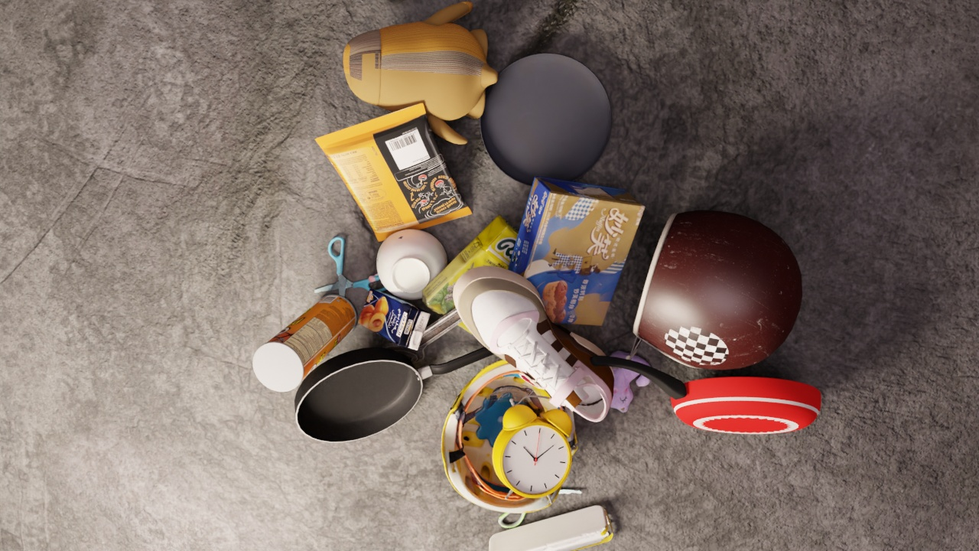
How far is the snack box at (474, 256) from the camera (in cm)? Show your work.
Opposite edges: (432, 311), (515, 229)
Real size across the line of sight ~ 18.0 cm
Size in the image = sqrt((515 - 432)**2 + (311 - 229)**2) = 117 px
Focal length ~ 700 px
Distance from the camera = focal length * real size / size in the image = 700 * 18.0 / 117 = 107.7 cm
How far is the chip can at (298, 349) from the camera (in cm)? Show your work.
Opposite edges: (259, 381), (353, 306)
Real size across the line of sight ~ 18.3 cm
Size in the image = sqrt((353 - 259)**2 + (381 - 306)**2) = 120 px
Distance from the camera = focal length * real size / size in the image = 700 * 18.3 / 120 = 106.8 cm
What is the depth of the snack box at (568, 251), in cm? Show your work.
Opposite edges: (594, 185), (552, 322)
Real size across the line of sight ~ 21.1 cm
Size in the image = sqrt((594 - 552)**2 + (322 - 185)**2) = 143 px
Distance from the camera = focal length * real size / size in the image = 700 * 21.1 / 143 = 103.3 cm
